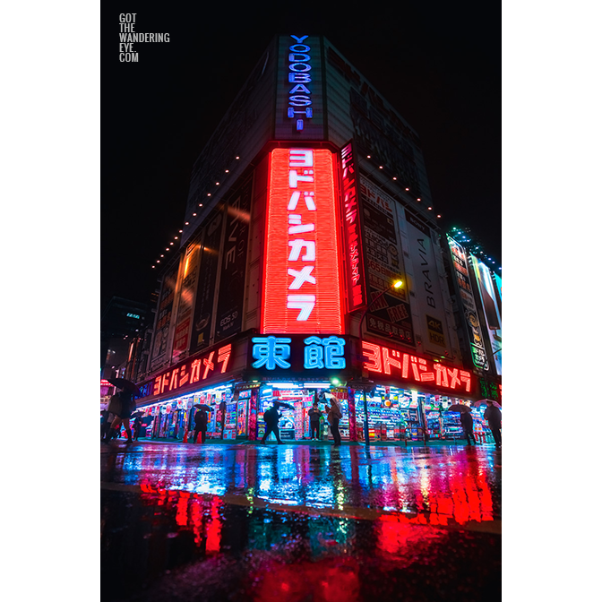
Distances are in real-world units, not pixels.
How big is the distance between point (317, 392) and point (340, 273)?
5777mm

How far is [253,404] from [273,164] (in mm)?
13054

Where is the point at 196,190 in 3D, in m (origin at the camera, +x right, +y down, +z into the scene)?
(-9.98, -10.58, 31.28)

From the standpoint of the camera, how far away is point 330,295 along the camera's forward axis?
1533 centimetres

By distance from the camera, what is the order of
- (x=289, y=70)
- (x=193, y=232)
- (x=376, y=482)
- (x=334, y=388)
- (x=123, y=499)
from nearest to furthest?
(x=123, y=499), (x=376, y=482), (x=334, y=388), (x=289, y=70), (x=193, y=232)

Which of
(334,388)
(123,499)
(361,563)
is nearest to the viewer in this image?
(361,563)

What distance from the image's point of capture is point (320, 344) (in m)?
14.1

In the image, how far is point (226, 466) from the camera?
4.70 metres

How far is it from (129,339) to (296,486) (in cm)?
4910

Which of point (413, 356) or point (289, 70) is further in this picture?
point (289, 70)

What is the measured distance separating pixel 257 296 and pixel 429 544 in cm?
1457

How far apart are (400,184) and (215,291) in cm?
1561

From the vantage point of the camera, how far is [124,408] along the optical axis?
30.2 feet

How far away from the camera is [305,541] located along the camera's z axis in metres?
1.62

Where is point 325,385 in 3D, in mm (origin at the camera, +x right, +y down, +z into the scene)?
(1085, 3727, 14406)

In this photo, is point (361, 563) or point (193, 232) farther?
point (193, 232)

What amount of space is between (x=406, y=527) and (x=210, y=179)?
30481mm

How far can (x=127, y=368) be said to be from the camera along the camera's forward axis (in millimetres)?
39531

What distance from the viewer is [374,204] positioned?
20672 mm

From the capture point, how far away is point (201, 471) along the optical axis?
410 cm

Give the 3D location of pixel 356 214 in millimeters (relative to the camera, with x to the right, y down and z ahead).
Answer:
(2775, -4285, 16219)

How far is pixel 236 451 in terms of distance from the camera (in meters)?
7.78

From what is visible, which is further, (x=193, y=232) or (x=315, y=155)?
(x=193, y=232)
